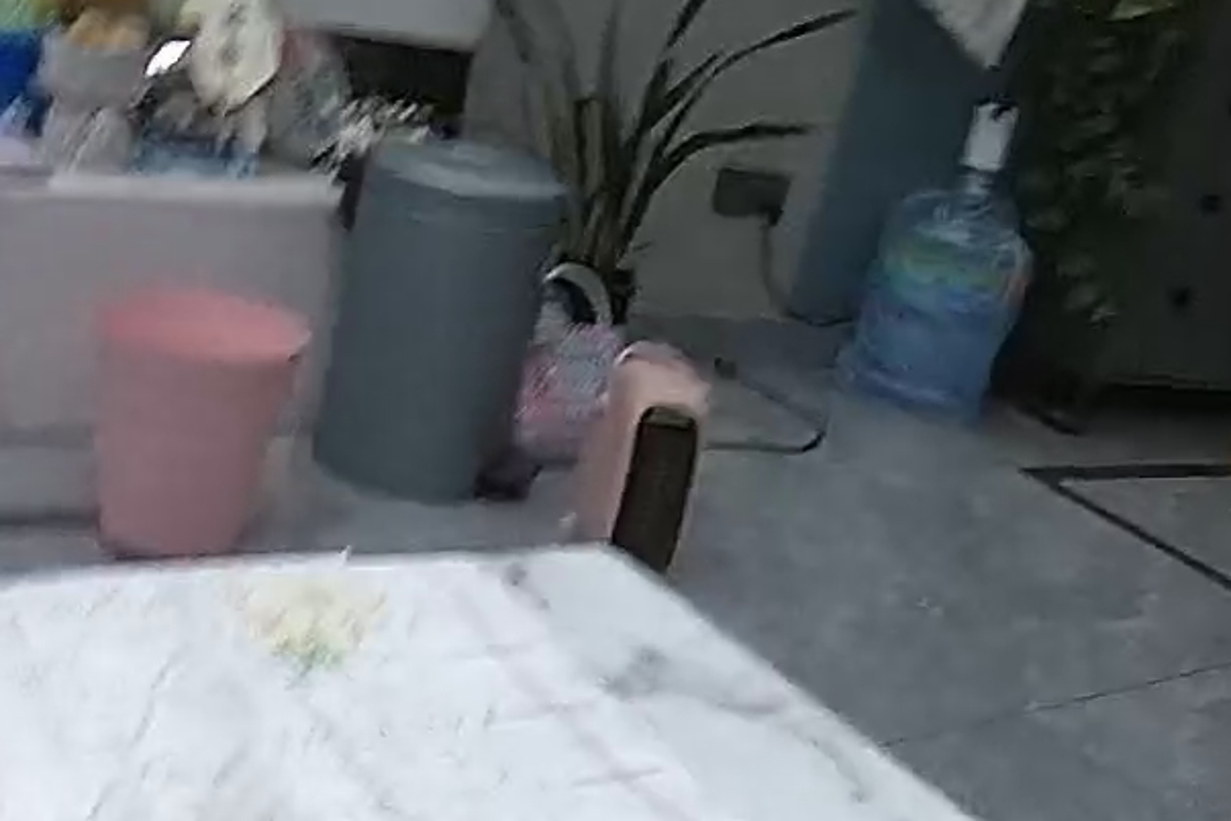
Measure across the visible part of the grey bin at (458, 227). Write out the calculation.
Real span ≈ 22.8 cm
Edge pixels: (339, 294), (527, 341)
Span in the image = √((527 − 339)² + (341 − 294)²) = 194 px
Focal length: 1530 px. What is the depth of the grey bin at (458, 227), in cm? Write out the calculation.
Depth = focal length × real span ÷ span in the image = 1530 × 22.8 ÷ 194 = 179.8 cm
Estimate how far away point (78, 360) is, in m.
1.607
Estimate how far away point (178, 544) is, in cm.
144.6
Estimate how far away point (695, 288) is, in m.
2.526
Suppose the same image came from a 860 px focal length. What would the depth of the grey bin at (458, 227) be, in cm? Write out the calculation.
Depth = focal length × real span ÷ span in the image = 860 × 22.8 ÷ 194 = 101.1 cm
